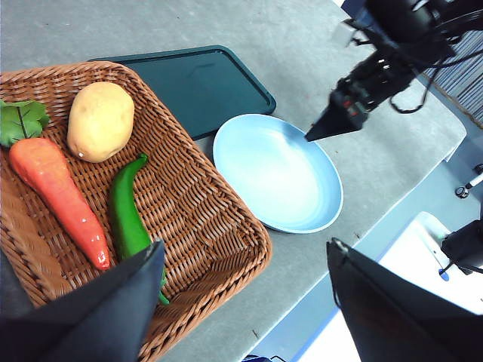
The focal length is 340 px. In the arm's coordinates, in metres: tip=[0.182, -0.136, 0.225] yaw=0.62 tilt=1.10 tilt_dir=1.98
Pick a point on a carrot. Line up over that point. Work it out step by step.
Carrot: pixel (60, 200)
Where the gripper would land: (165, 349)
Offset right in the image: about -0.102 m
Offset up in the image: about 0.111 m
Image right, in the arm's axes = (cos(yaw), sin(yaw)) = (cos(0.62), sin(0.62)) = (0.814, 0.581)
Image up, in the arm's axes = (-sin(yaw), cos(yaw)) = (-0.581, 0.814)
Move = offset right * image right + offset up * image up = -0.102 * (0.814, 0.581) + 0.111 * (-0.581, 0.814) = (-0.148, 0.031) m
Goal = tip + move = (0.182, -0.136) + (-0.148, 0.031) = (0.034, -0.105) m
Distance to move = sqrt((-0.148)^2 + 0.031^2) = 0.151 m
Lined up already (within 0.02 m)? 0.151 >= 0.02, so no
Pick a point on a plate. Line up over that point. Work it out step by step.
Plate: pixel (302, 214)
Where the gripper would land: (165, 349)
Offset right in the image: about 0.171 m
Offset up in the image: about 0.200 m
Image right, in the arm's axes = (cos(yaw), sin(yaw)) = (cos(0.62), sin(0.62)) = (0.814, 0.581)
Image up, in the arm's axes = (-sin(yaw), cos(yaw)) = (-0.581, 0.814)
Move = offset right * image right + offset up * image up = 0.171 * (0.814, 0.581) + 0.200 * (-0.581, 0.814) = (0.023, 0.262) m
Goal = tip + move = (0.182, -0.136) + (0.023, 0.262) = (0.205, 0.126) m
Distance to move = sqrt(0.023^2 + 0.262^2) = 0.263 m
Lined up already (within 0.02 m)? 0.263 >= 0.02, so no
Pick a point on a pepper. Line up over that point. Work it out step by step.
Pepper: pixel (130, 223)
Where the gripper would land: (165, 349)
Offset right in the image: about -0.043 m
Offset up in the image: about 0.105 m
Image right, in the arm's axes = (cos(yaw), sin(yaw)) = (cos(0.62), sin(0.62)) = (0.814, 0.581)
Image up, in the arm's axes = (-sin(yaw), cos(yaw)) = (-0.581, 0.814)
Move = offset right * image right + offset up * image up = -0.043 * (0.814, 0.581) + 0.105 * (-0.581, 0.814) = (-0.096, 0.060) m
Goal = tip + move = (0.182, -0.136) + (-0.096, 0.060) = (0.086, -0.076) m
Distance to move = sqrt((-0.096)^2 + 0.060^2) = 0.113 m
Lined up already (within 0.02 m)? 0.113 >= 0.02, so no
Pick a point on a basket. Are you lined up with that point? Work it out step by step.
Basket: pixel (204, 219)
Where the gripper would land: (165, 349)
Offset right in the image: about 0.028 m
Offset up in the image: about 0.137 m
Image right, in the arm's axes = (cos(yaw), sin(yaw)) = (cos(0.62), sin(0.62)) = (0.814, 0.581)
Image up, in the arm's axes = (-sin(yaw), cos(yaw)) = (-0.581, 0.814)
Move = offset right * image right + offset up * image up = 0.028 * (0.814, 0.581) + 0.137 * (-0.581, 0.814) = (-0.057, 0.128) m
Goal = tip + move = (0.182, -0.136) + (-0.057, 0.128) = (0.125, -0.008) m
Distance to move = sqrt((-0.057)^2 + 0.128^2) = 0.140 m
Lined up (within 0.02 m)? 0.140 >= 0.02, so no
